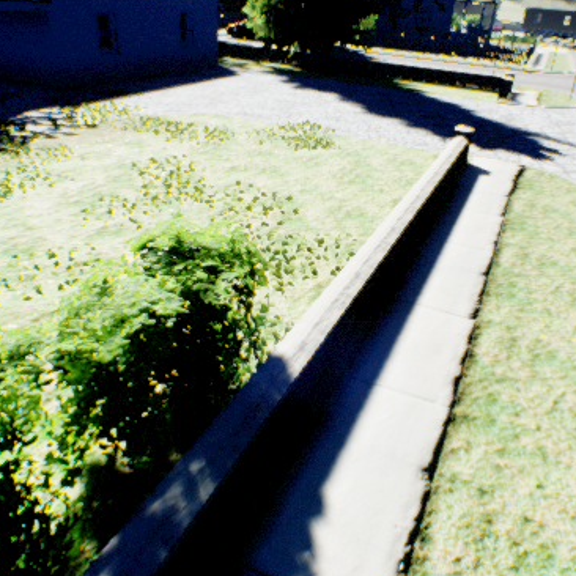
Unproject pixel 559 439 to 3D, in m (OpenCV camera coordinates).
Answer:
(2.68, 1.47, 4.83)

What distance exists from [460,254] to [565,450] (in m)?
4.08

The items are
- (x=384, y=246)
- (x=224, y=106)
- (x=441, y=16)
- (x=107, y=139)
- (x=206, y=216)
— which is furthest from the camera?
(x=441, y=16)

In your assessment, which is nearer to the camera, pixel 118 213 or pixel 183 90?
pixel 118 213

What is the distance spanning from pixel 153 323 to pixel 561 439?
400 cm

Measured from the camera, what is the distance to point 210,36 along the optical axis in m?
25.6

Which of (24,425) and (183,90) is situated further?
(183,90)

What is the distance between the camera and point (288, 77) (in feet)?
79.3

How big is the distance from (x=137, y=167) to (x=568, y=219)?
9382mm

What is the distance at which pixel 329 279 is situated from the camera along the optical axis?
7.59 metres

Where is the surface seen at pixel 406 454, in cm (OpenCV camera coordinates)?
(112, 151, 472)

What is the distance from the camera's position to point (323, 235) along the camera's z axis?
350 inches

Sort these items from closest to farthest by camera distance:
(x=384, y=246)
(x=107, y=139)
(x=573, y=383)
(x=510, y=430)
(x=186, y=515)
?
(x=186, y=515), (x=510, y=430), (x=573, y=383), (x=384, y=246), (x=107, y=139)

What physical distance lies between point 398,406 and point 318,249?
376 cm

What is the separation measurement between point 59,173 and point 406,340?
8602 mm

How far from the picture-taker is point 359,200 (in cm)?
1039

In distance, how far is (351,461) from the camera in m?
4.66

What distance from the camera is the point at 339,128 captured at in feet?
51.7

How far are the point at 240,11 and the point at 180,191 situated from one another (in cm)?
5690

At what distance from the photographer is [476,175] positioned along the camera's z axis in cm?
1181

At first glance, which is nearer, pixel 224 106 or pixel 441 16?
pixel 224 106

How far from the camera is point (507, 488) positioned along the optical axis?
4.39m

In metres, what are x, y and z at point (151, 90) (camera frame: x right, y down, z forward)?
(-5.17, -7.74, 19.56)
